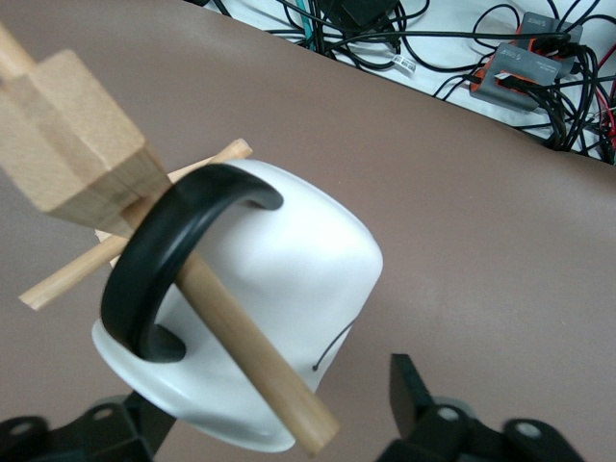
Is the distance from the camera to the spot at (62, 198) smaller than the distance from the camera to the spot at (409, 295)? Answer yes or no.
Yes

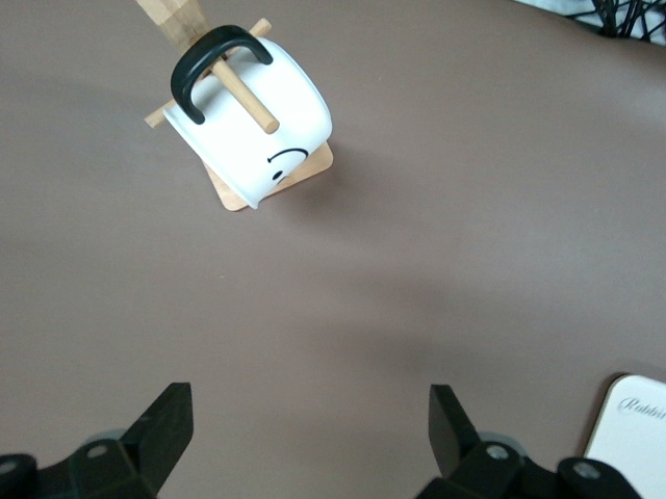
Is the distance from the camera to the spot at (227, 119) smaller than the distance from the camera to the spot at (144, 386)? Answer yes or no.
Yes

